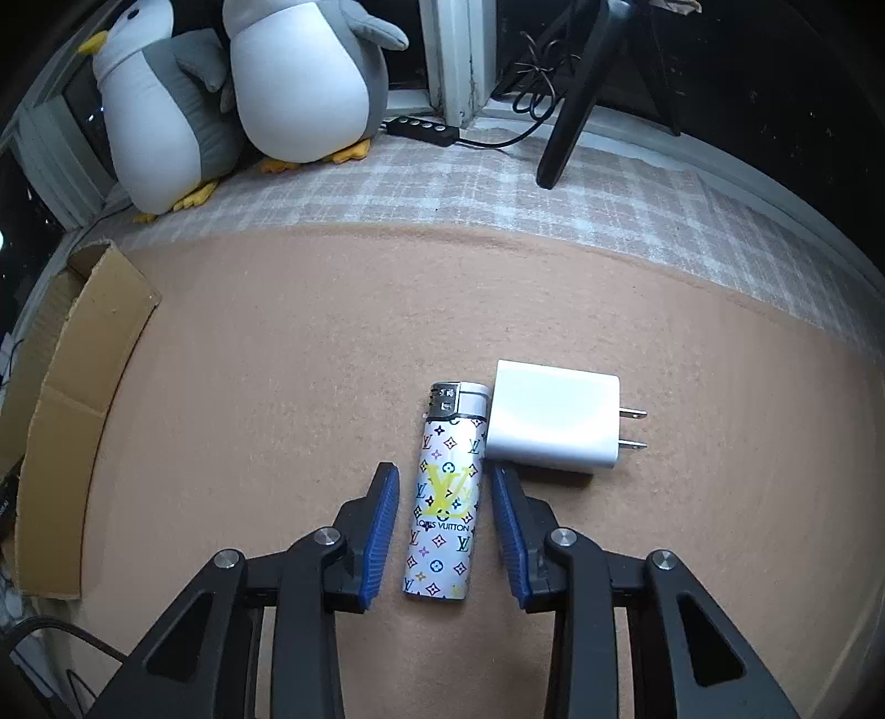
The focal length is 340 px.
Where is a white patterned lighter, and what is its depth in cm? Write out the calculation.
Position in the image: (446, 498)
Edge pixels: (417, 486), (479, 494)
Span in the image = √((479 - 417)² + (494 - 486)²) = 63 px
Actual span ≈ 2.3 cm
Distance from the camera = focal length × actual span / span in the image = 340 × 2.3 / 63 = 12.4 cm
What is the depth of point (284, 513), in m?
0.126
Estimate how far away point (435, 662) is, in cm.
10.0
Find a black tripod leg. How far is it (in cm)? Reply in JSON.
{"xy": [570, 116], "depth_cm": 15.6}
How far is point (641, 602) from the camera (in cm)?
6.0
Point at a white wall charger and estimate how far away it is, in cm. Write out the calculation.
Position in the image: (551, 423)
Edge pixels: (555, 469), (569, 369)
Span in the image = √((569 - 555)² + (469 - 369)²) = 101 px
Actual span ≈ 3.6 cm
Distance from the camera = focal length × actual span / span in the image = 340 × 3.6 / 101 = 12.1 cm
